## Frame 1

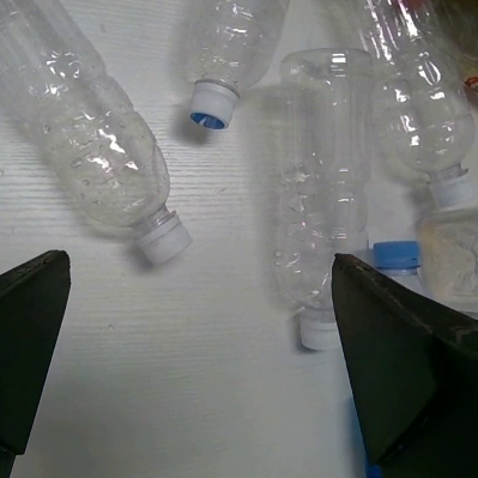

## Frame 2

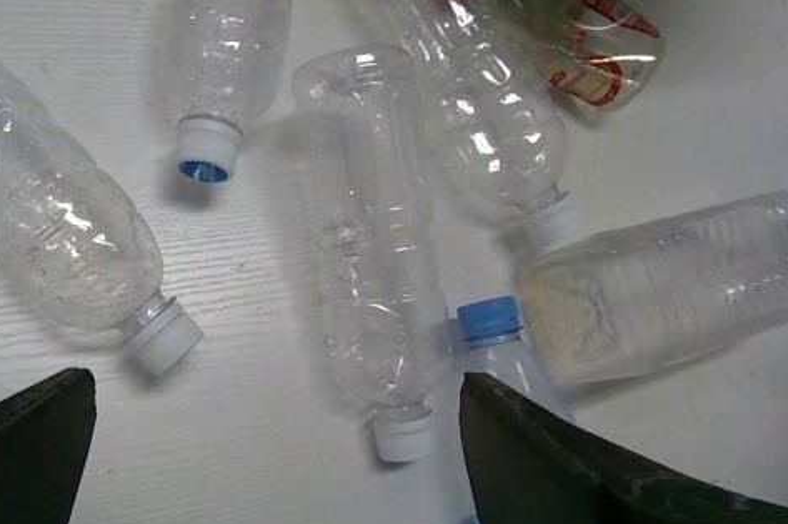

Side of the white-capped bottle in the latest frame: left.
